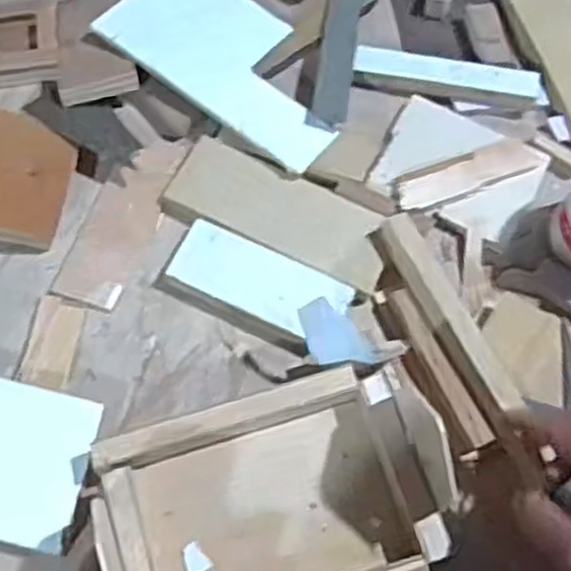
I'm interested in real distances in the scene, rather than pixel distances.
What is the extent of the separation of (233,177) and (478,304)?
0.207 m

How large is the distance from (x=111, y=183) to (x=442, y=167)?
260mm

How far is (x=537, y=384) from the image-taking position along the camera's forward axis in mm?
552

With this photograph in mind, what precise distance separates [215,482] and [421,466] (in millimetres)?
130

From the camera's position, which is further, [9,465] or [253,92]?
[253,92]

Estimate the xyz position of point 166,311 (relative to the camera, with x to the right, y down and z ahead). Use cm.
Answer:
(-8.8, 1.9, 57.9)

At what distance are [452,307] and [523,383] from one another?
69 millimetres

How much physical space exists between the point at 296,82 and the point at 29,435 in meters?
0.354

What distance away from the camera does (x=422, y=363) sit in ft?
1.838

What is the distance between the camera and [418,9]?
696mm

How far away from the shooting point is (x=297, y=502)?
521 millimetres

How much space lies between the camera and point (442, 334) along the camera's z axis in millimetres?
552

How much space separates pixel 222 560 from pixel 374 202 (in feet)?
0.895

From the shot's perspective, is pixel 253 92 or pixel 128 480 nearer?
pixel 128 480

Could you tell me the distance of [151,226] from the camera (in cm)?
60.2

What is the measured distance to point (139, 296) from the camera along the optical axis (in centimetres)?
58.3

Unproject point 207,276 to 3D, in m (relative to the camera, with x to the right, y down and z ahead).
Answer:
(-0.058, -0.007, 0.572)

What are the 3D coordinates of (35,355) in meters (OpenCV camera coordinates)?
(-0.178, 0.050, 0.555)

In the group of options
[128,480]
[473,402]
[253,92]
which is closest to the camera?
[128,480]

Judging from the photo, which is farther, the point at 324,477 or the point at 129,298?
the point at 129,298

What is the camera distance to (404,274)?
0.571 metres

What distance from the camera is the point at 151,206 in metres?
0.606

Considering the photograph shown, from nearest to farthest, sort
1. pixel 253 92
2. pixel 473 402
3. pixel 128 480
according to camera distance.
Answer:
pixel 128 480 < pixel 473 402 < pixel 253 92
